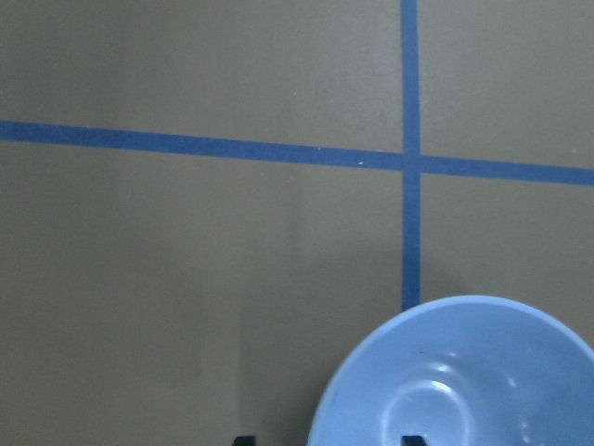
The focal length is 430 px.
- what depth is the surface at 204,238 at
Report lengths in cm. No need to be exact. Just the number.
= 22
- please estimate depth for the surface at 542,220
Report lengths in cm. No need to be exact. Just the number.
= 24
- Give me the range from the camera to the surface at 265,38. Report lengths in cm. No need to be exact. Just the number.
= 24
